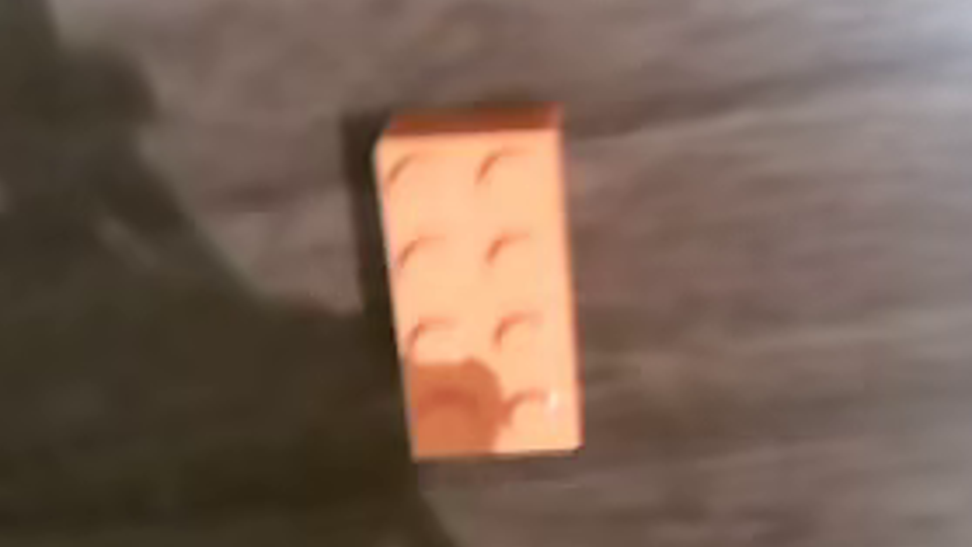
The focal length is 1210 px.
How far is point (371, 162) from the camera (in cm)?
11.6
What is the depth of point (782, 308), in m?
0.12
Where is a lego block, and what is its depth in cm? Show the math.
Position in the image: (468, 182)
Opposite edges: (466, 115), (490, 456)
Span in pixels = √((490 - 466)² + (456 - 115)²) = 342 px
Real span ≈ 3.2 cm
Distance from the camera = focal length · real span / span in pixels = 1210 · 3.2 / 342 = 11.3 cm
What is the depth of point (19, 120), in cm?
11.5
